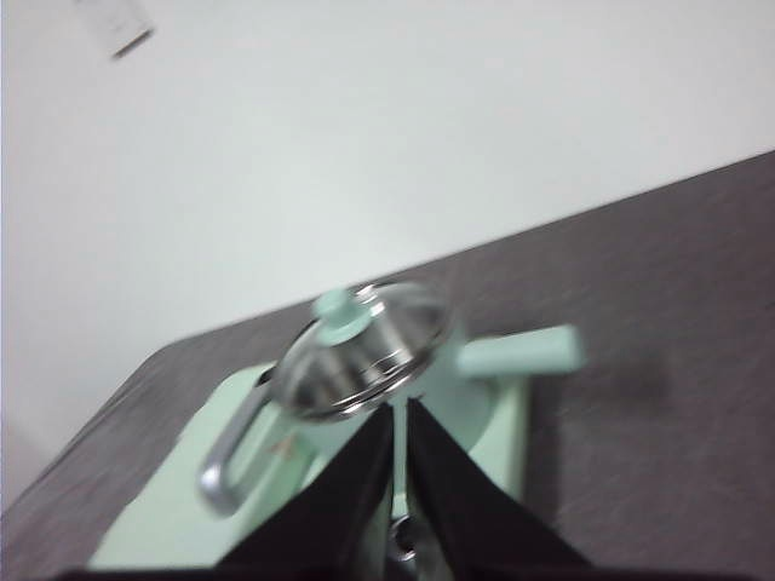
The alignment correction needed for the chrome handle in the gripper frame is 5.0 inches to the left and 8.7 inches down.
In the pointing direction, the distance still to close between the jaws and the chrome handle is 8.7 inches.
